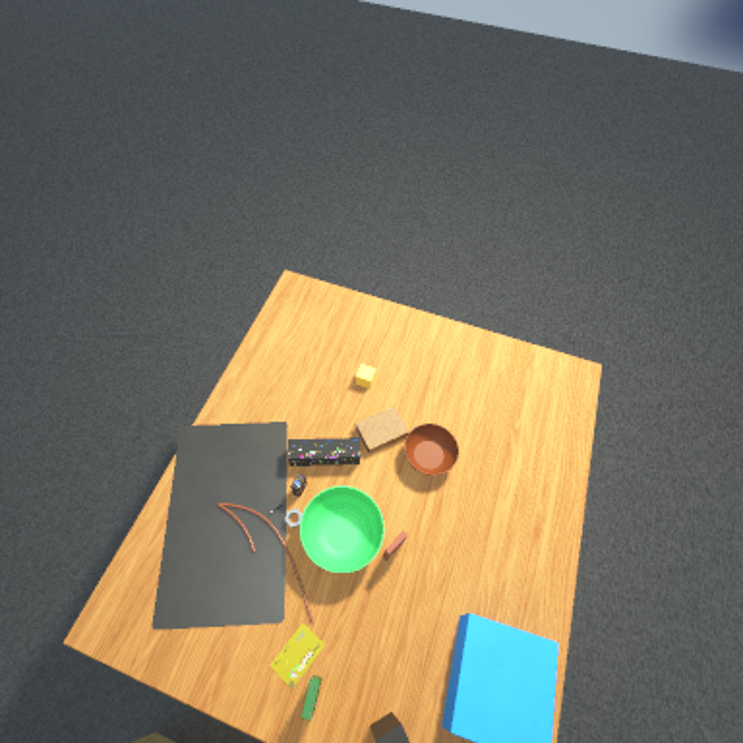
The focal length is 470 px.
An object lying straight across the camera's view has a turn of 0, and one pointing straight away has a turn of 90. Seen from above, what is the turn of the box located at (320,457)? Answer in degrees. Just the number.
3
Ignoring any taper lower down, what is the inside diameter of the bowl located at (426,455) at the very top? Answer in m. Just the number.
0.110
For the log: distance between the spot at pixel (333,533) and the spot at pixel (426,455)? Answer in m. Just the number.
0.254
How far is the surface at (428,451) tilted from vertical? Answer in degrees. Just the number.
88
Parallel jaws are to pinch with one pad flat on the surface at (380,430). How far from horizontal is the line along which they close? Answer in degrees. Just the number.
89
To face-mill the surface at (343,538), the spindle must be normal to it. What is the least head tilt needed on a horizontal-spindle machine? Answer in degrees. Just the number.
90
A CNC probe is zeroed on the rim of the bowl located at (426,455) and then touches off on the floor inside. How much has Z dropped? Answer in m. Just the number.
0.037
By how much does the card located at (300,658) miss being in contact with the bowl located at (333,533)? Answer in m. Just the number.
0.103
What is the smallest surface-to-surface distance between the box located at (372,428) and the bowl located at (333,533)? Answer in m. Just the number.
0.102
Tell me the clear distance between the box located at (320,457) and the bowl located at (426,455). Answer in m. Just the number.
0.092
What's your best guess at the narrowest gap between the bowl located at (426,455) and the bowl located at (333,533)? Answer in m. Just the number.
0.114
